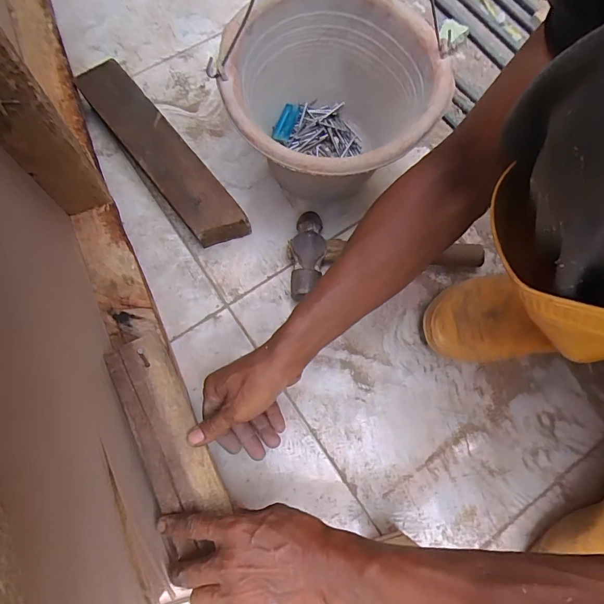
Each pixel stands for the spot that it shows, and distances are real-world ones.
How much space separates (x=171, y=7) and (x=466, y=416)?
780 mm

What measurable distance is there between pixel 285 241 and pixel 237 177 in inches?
4.84

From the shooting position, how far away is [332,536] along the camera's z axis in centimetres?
30.6

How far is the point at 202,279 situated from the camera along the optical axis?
52.5cm

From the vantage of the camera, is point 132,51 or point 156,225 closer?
point 156,225

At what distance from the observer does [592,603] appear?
0.688 feet

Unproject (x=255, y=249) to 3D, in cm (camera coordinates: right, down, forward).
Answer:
(-6.2, -7.2, 53.3)

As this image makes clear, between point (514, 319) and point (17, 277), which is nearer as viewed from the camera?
point (514, 319)

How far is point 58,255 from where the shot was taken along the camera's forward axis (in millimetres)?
528

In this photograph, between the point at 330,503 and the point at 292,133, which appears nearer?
the point at 330,503

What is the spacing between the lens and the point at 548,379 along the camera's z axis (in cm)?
49.4

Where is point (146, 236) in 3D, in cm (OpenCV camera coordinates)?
(-21.4, -9.0, 53.9)

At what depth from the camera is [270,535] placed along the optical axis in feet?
1.022

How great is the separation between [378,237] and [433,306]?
0.167 meters

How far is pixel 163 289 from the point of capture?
0.515 meters

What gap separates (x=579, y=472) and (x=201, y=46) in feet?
2.660

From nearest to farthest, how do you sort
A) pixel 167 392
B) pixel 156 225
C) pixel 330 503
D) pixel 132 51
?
pixel 167 392 → pixel 330 503 → pixel 156 225 → pixel 132 51

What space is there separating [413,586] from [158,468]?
245 mm

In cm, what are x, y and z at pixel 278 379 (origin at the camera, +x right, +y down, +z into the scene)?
(-2.2, 7.3, 36.9)

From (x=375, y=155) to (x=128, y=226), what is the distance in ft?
1.147

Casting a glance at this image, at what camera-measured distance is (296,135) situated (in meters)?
0.562

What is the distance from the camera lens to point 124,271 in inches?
18.99

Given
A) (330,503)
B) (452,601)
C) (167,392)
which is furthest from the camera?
(330,503)
